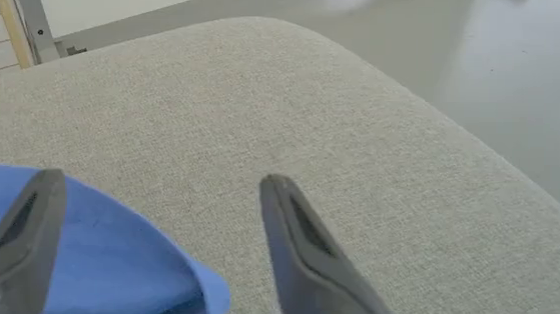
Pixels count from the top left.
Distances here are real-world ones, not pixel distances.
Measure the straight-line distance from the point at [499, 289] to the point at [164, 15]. 1.055 meters
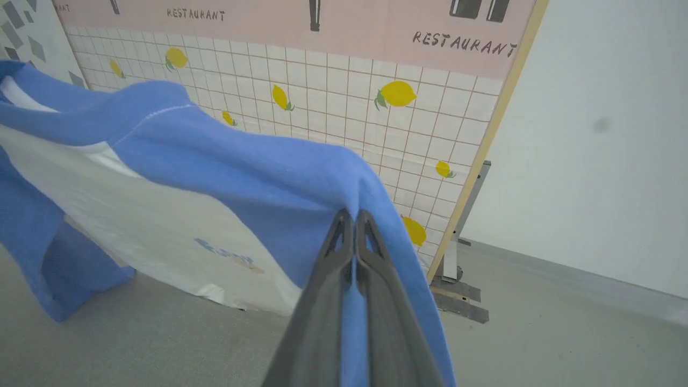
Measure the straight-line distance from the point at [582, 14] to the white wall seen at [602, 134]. 0.274 meters
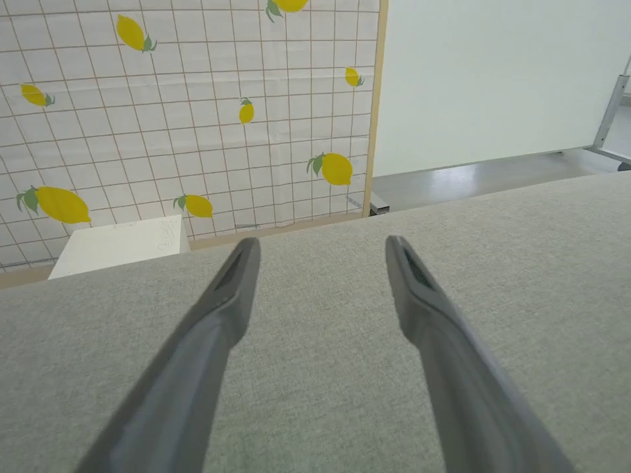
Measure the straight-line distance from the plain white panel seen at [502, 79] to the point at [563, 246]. 1.036 meters
